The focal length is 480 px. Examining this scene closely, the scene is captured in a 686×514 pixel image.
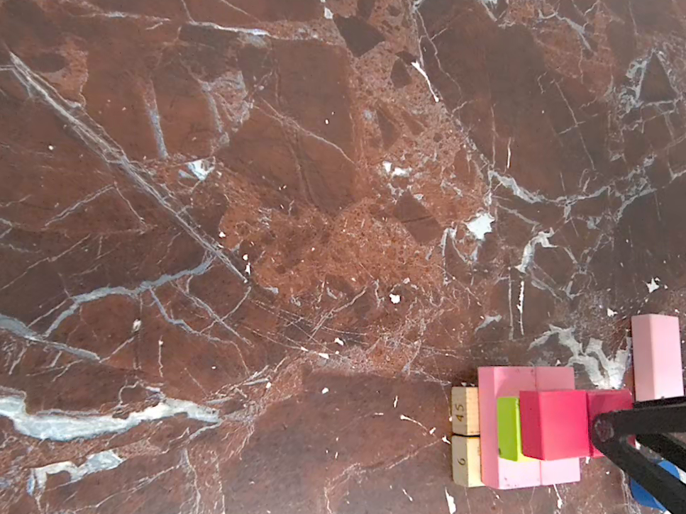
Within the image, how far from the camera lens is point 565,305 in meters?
0.325

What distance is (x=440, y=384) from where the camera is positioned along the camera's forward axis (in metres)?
0.275

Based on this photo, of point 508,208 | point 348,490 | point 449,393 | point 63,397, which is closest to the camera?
point 63,397

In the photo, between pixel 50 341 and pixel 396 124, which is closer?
pixel 50 341

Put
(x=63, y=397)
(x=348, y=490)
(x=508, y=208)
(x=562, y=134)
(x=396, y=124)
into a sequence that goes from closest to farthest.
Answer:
(x=63, y=397) → (x=348, y=490) → (x=396, y=124) → (x=508, y=208) → (x=562, y=134)

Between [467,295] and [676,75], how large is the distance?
11.22 inches

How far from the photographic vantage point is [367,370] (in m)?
0.258

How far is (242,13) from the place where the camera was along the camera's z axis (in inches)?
10.74

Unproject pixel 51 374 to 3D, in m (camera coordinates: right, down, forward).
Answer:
(-0.127, 0.048, 0.199)

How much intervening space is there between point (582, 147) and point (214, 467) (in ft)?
1.052

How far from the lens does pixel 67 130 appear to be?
224mm

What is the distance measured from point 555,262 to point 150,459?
274 mm

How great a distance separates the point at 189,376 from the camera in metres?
0.221

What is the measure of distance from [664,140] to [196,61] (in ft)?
1.183

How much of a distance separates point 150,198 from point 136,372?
0.078m

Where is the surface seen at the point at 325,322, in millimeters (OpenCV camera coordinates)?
(-10, 34, 254)

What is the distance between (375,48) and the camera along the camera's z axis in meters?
0.304

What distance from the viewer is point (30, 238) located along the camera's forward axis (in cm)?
20.7

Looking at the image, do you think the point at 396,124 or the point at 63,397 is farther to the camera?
the point at 396,124

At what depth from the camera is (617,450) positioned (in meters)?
0.219

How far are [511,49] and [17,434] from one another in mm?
360

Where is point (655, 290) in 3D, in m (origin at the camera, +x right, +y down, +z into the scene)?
(0.231, 0.025, 0.364)

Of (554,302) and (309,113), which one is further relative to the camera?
(554,302)
